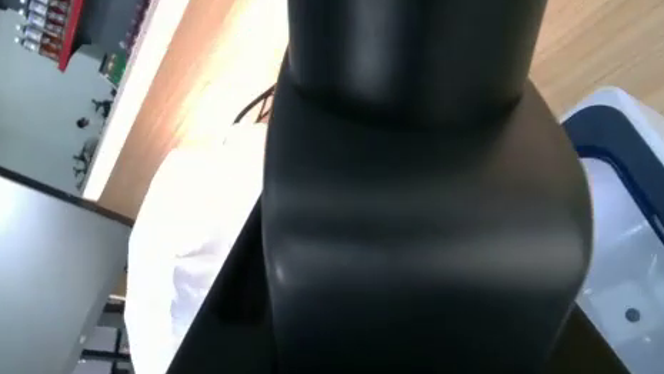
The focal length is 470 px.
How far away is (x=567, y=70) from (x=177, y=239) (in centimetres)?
36.8

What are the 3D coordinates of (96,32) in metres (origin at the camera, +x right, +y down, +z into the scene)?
(-1.230, -0.809, 2.497)

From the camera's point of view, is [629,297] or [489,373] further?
[629,297]

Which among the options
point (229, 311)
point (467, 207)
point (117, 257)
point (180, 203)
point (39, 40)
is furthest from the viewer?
point (39, 40)

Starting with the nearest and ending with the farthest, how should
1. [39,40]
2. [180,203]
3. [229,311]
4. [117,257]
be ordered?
1. [229,311]
2. [180,203]
3. [117,257]
4. [39,40]

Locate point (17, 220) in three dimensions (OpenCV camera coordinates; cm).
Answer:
(-41.4, 4.5, 62.4)

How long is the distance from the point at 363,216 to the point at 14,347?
0.913 m

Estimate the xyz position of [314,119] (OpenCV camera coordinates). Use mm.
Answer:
(-2, -9, 62)

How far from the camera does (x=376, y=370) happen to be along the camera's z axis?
6.4cm

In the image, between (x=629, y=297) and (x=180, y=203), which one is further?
(x=180, y=203)

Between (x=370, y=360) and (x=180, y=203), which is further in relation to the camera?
(x=180, y=203)

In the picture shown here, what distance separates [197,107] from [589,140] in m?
0.564

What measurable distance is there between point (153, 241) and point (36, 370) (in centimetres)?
53.9

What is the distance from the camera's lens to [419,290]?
2.20 inches

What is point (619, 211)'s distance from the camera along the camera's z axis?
5.44 inches

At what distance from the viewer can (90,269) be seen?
695 millimetres

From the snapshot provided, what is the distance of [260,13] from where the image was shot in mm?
517

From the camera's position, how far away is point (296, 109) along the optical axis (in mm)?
64

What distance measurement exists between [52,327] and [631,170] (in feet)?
2.770

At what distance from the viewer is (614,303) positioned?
5.29 inches

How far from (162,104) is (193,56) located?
103 millimetres

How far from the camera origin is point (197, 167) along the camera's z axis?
39.1 centimetres

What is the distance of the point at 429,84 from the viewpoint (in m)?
0.058
